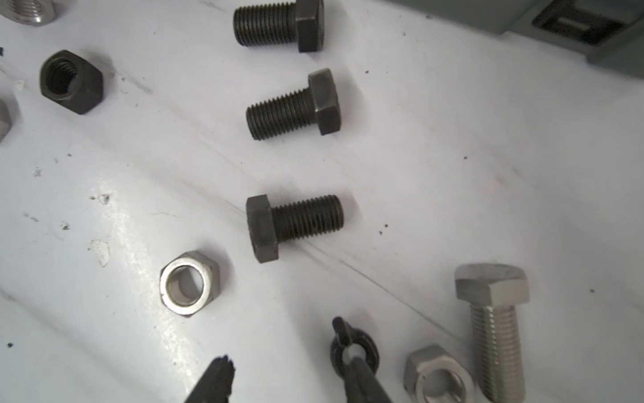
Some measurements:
What is the depth value of the black wing nut (inches)? Tell me briefly. Answer None if you can't see it.
Around 5.2 inches.
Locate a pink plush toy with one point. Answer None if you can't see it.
None
Estimate how far from the lens the silver screw at pixel [491, 334] is. Measure in inches. Tell me briefly. Answer None if you can't see it.
It's roughly 5.0 inches from the lens.
For this image, determine the depth of the spot at pixel [480, 373]. Measure in inches. Tell me briefly.
Its depth is about 5.2 inches.
